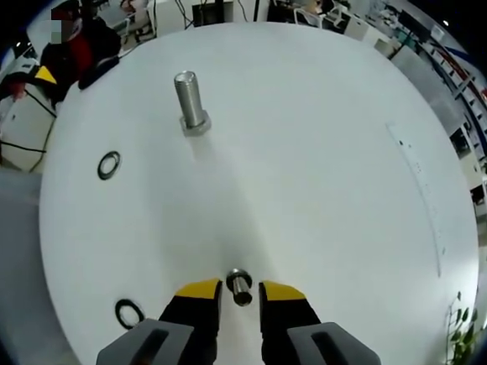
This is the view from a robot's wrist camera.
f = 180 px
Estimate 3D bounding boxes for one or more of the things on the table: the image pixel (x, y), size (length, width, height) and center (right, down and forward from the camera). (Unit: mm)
large silver bolt: [195, 121], [28, 22, 67], [-45, -70, 151] mm

